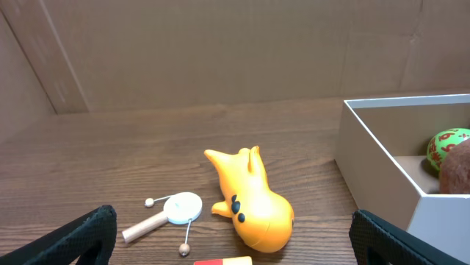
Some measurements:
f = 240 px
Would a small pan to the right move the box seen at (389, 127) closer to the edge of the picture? no
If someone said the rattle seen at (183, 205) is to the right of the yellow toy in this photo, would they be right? no
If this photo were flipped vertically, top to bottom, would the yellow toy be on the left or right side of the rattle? right
